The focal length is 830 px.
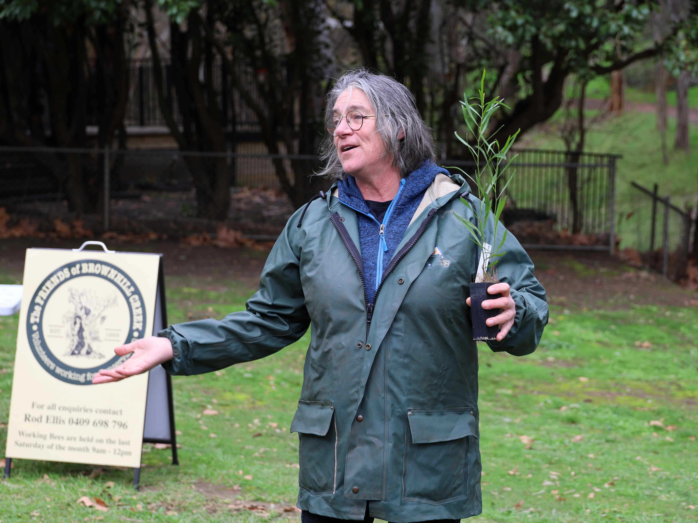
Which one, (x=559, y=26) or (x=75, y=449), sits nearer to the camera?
(x=75, y=449)

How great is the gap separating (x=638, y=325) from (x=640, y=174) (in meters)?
29.6

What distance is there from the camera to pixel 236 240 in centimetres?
1332

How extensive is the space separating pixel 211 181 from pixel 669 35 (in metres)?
7.47

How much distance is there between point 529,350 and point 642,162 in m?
38.2

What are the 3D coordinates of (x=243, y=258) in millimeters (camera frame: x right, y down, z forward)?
(-1567, -51, 12217)

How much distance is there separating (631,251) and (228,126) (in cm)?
1013

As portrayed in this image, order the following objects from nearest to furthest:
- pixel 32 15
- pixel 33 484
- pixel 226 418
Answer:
pixel 33 484, pixel 226 418, pixel 32 15

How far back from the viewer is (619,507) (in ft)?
15.9

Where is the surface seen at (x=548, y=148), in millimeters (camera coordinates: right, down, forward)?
(8758, -4982, 36447)

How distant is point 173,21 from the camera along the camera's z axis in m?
12.2

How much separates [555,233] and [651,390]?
7858 millimetres

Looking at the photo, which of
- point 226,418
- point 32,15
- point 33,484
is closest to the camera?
point 33,484

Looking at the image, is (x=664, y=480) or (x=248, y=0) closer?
(x=664, y=480)

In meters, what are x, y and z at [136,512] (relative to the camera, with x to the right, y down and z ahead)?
(-1.14, 1.35, 4.42)

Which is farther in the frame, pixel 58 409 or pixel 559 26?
pixel 559 26

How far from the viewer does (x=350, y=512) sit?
8.27 ft

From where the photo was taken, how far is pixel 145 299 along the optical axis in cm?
474

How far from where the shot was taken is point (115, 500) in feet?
14.9

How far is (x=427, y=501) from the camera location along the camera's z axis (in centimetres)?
251

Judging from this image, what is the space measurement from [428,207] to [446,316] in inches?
14.2

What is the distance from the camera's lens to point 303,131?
16.0 metres

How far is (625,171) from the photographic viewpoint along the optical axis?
1465 inches
